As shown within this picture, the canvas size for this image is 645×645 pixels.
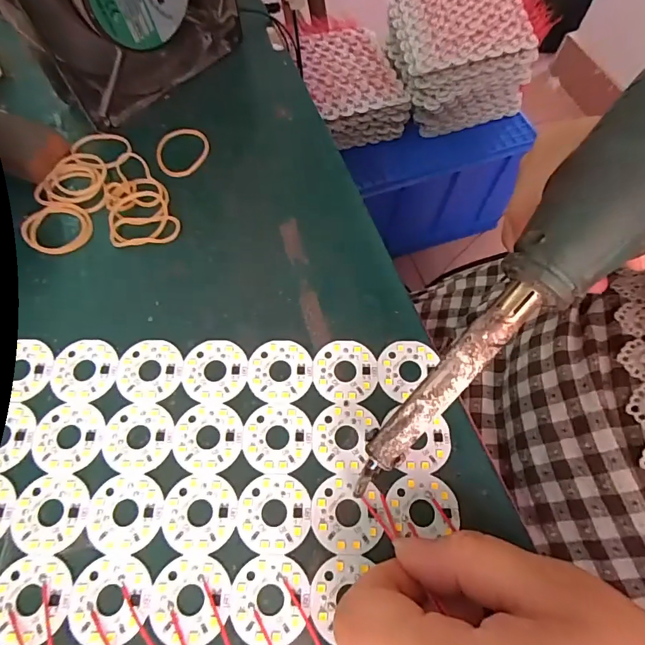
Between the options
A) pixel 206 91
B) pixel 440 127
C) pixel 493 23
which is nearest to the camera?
pixel 206 91

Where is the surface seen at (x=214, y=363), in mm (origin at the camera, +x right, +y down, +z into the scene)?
(-51, 20, 208)

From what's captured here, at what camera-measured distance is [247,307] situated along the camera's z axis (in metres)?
0.221

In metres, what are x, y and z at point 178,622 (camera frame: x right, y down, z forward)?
(-0.055, 0.114, 0.165)

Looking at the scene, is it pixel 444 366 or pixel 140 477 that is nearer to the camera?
pixel 444 366

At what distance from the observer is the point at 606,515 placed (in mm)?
218

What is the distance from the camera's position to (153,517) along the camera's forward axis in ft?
0.591

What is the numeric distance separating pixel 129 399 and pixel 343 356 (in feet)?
0.333

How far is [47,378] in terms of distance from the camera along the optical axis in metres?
0.205

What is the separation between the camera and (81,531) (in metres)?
0.178

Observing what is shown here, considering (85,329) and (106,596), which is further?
(85,329)

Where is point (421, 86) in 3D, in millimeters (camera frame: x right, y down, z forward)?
(187, -444, 820)

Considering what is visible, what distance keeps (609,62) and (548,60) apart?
353 mm

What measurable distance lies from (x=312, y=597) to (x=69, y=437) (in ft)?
0.409

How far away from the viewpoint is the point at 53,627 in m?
0.164

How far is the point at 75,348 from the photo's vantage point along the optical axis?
8.30 inches

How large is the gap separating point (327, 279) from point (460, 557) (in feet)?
0.452

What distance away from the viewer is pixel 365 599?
0.443 feet

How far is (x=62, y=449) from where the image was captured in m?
0.191

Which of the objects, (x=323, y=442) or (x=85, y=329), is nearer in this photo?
(x=323, y=442)

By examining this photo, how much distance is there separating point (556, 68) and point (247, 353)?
160.2 centimetres

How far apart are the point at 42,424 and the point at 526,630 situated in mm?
200

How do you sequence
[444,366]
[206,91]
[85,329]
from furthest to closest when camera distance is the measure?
[206,91], [85,329], [444,366]
